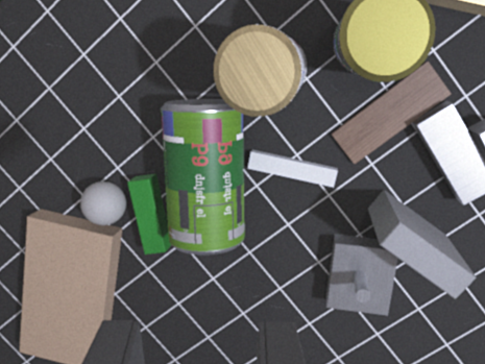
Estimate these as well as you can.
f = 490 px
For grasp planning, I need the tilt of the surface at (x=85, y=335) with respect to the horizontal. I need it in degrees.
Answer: 0°
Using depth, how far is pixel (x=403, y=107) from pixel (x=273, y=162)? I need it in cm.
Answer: 11.7 cm
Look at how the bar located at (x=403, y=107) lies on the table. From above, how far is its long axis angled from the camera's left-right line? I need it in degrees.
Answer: 40°
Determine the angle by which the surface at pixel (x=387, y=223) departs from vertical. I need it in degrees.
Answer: 0°
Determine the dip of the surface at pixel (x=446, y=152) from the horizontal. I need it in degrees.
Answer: 0°
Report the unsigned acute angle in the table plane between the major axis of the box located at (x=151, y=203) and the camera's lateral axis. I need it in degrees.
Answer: 80°
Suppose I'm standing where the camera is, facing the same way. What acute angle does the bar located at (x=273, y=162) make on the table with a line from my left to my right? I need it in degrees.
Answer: 11°
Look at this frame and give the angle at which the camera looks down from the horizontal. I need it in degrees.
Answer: 74°
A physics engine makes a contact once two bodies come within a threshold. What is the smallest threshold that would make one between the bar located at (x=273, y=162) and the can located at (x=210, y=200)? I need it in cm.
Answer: 0.8 cm
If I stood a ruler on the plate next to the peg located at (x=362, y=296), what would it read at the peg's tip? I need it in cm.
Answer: 3.8 cm
